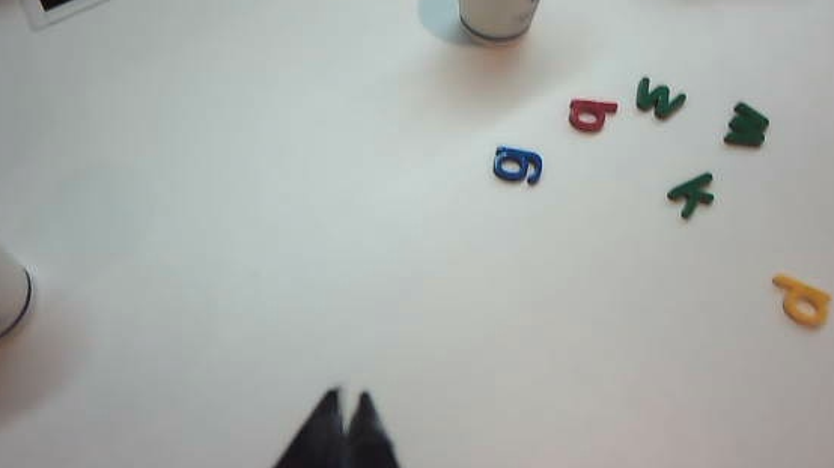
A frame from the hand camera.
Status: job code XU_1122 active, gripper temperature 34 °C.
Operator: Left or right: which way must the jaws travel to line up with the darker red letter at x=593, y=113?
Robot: right
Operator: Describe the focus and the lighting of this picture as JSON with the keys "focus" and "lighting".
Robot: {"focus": "slightly soft", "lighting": "bright, with soft shadows"}
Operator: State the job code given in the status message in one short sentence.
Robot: The job code is XU_1122.
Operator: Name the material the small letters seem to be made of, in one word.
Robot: Plastic
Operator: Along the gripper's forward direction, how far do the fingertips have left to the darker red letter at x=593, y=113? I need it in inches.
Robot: It's 14.3 inches.
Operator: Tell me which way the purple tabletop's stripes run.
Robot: The tabletop is plain white, without stripes.
